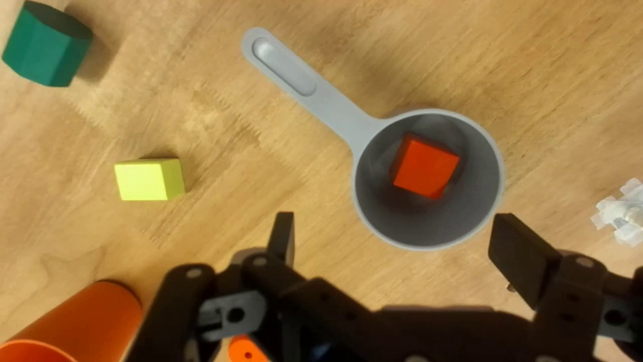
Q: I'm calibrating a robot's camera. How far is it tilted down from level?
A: 70°.
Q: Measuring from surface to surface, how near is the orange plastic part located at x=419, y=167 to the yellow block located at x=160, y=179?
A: 153 millimetres.
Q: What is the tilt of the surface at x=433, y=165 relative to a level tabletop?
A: 7°.
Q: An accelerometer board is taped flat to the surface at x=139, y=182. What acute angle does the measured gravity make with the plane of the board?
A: 88°.
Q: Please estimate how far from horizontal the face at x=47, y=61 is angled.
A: 25°.
